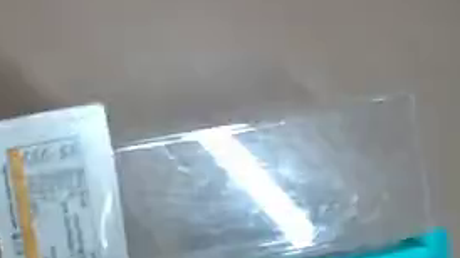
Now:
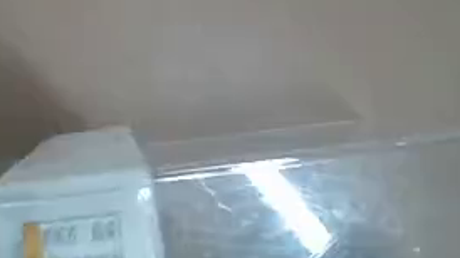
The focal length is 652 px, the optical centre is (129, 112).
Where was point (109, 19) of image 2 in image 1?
[81, 17]
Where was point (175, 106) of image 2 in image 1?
[145, 93]
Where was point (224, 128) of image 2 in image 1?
[190, 111]
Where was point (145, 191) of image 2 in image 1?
[94, 122]
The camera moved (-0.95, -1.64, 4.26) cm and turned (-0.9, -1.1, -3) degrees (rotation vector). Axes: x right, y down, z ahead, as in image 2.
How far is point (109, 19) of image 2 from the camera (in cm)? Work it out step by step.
Same point in image 1: (81, 17)
Lens distortion: small
Without the rotation = (81, 17) rotated by (0.9, 1.1, 3) degrees = (99, 5)
Parallax in y = 5 - 19 = -14 px
Pixels from centre = 5 - 112 = -107 px
Depth = (focal length × move down - pixels from centre × move ahead) / parallax = (652 × (-1.64) - (-107) × 4.26) / (-14) = (-1069.28 - (-455.82)) / (-14) = -613.46 / (-14) = 43.8 cm
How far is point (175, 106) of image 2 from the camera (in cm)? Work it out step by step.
Same point in image 1: (145, 93)
Lens distortion: small
Without the rotation = (145, 93) rotated by (0.9, 1.1, 3) degrees = (159, 84)
Parallax in y = 84 - 106 = -22 px
Pixels from centre = 84 - 112 = -28 px
Depth = (focal length × move down - pixels from centre × move ahead) / parallax = (652 × (-1.64) - (-28) × 4.26) / (-22) = (-1069.28 - (-119.28)) / (-22) = -950 / (-22) = 43.2 cm
